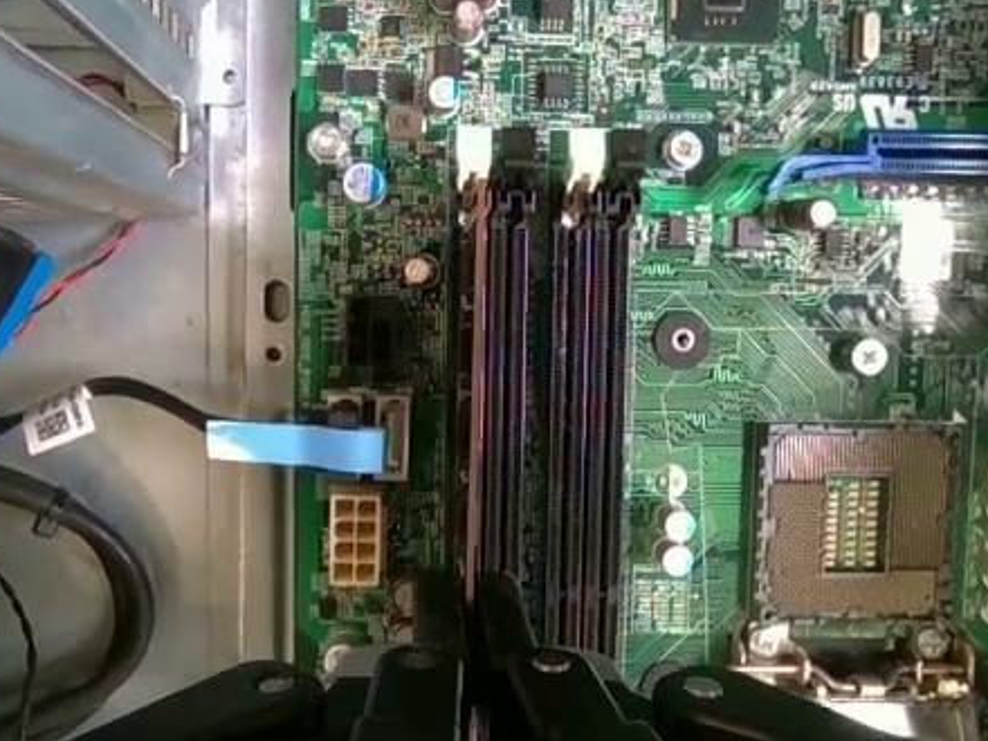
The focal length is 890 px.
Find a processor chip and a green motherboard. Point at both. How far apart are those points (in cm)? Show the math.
Processor chip: at (856, 504), depth ≈ 18.7 cm
Green motherboard: at (831, 342), depth ≈ 18.5 cm
Offset across the image ≈ 3.5 cm
Depth offset = 18.7 - 18.5 = 0.2 cm
Distance = √(offset across the image² + depth offset²) = √(3.5² + 0.2²) = 3.5 cm
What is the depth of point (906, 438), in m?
0.19
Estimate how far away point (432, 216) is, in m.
0.18
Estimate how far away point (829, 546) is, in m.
0.19
